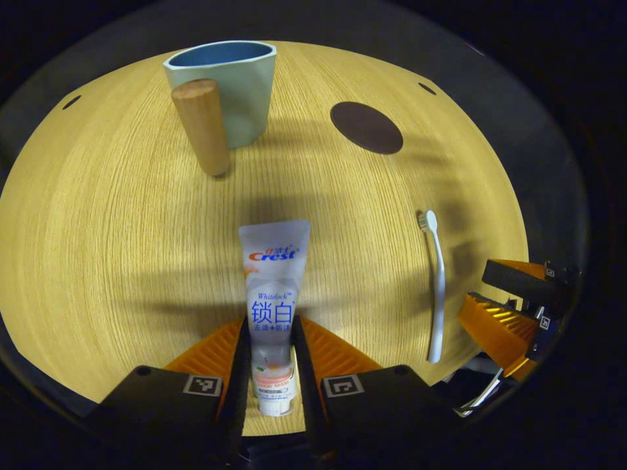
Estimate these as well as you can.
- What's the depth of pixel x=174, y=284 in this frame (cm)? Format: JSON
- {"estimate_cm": 11.7}
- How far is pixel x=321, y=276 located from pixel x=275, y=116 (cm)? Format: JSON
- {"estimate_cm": 17.4}
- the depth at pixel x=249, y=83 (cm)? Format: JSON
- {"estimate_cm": 9.1}
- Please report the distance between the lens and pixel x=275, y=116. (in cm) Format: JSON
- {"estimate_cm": 17.4}
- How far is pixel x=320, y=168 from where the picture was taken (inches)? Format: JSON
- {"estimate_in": 6.7}
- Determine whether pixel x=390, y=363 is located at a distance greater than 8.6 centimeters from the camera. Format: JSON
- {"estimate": true}
